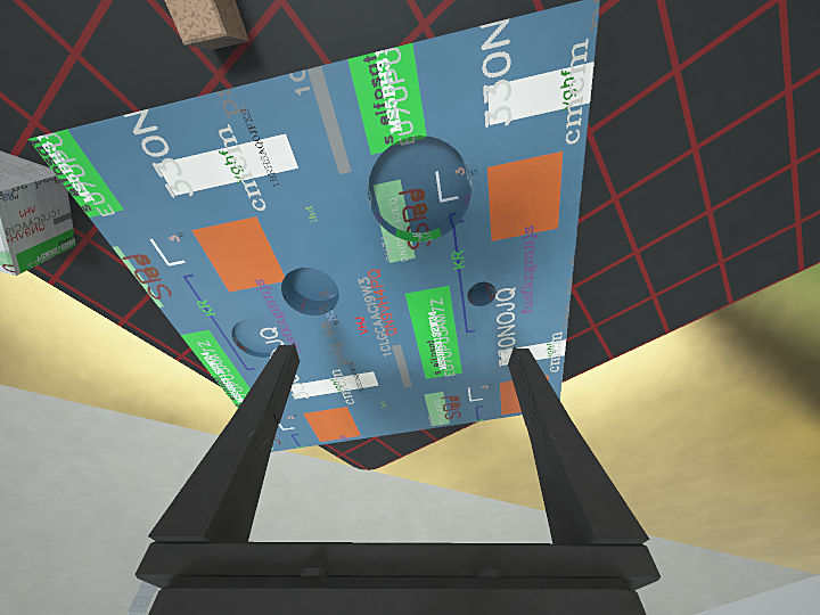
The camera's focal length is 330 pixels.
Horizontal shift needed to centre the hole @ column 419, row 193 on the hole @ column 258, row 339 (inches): 4.1
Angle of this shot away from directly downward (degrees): 35
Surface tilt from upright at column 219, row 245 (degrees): 90
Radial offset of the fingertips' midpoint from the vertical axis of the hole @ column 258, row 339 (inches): 3.0
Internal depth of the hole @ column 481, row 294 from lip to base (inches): 0.6
